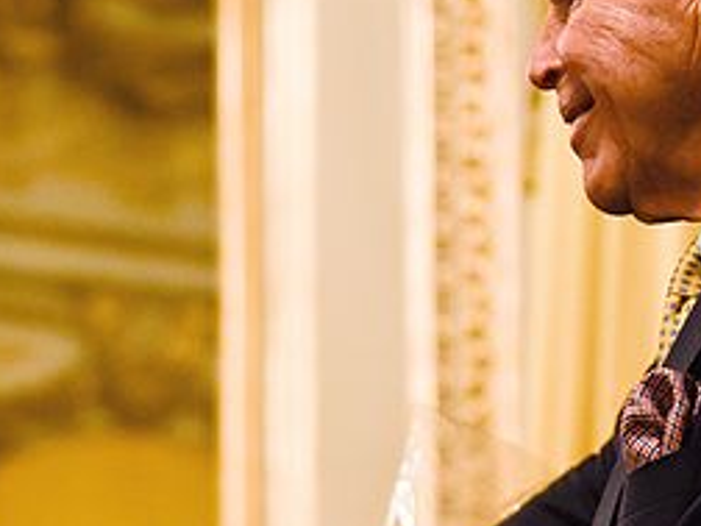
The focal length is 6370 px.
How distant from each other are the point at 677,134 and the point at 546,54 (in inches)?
9.0

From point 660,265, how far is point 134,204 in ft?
23.0

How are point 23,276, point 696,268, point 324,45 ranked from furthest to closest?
point 23,276 > point 324,45 > point 696,268

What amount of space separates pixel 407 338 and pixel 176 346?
585 centimetres

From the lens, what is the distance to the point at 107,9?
585 inches

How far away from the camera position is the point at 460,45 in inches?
399

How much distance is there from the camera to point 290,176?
10.8 metres

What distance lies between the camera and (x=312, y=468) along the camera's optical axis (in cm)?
1059

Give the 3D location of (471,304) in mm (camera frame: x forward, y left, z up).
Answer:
(9960, -189, -65)

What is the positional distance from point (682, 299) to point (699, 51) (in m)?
0.25

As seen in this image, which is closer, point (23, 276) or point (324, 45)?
point (324, 45)

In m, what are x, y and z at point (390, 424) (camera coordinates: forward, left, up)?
(10.39, -0.07, -0.26)

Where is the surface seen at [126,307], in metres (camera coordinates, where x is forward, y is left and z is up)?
(15.97, 0.56, -0.11)

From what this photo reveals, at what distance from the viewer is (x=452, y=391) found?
391 inches

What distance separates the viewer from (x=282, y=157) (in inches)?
428

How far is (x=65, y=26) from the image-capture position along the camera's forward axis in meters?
15.0

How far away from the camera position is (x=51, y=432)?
1559 centimetres

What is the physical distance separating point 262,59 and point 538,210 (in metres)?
1.50

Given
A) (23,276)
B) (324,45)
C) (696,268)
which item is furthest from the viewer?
(23,276)

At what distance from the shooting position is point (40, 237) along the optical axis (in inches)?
601

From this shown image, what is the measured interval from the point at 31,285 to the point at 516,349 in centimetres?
530

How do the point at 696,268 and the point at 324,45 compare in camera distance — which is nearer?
the point at 696,268
